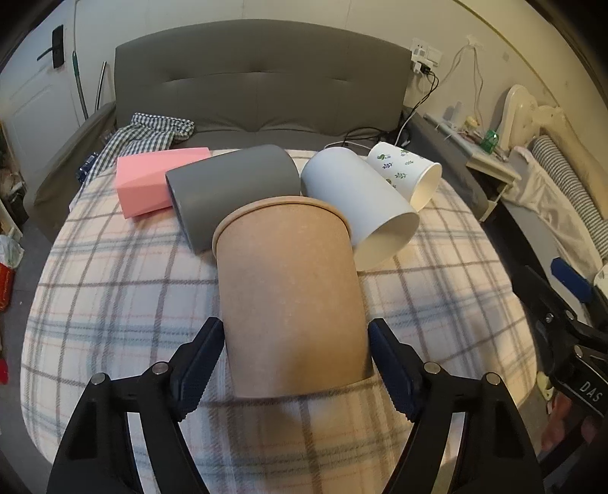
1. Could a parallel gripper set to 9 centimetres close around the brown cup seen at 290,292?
yes
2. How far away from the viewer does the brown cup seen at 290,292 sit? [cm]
approximately 9.2 centimetres
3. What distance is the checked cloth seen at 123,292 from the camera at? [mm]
approximately 156 millimetres
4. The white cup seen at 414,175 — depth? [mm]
approximately 218 millimetres
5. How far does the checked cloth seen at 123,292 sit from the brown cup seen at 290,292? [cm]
approximately 15.5 centimetres
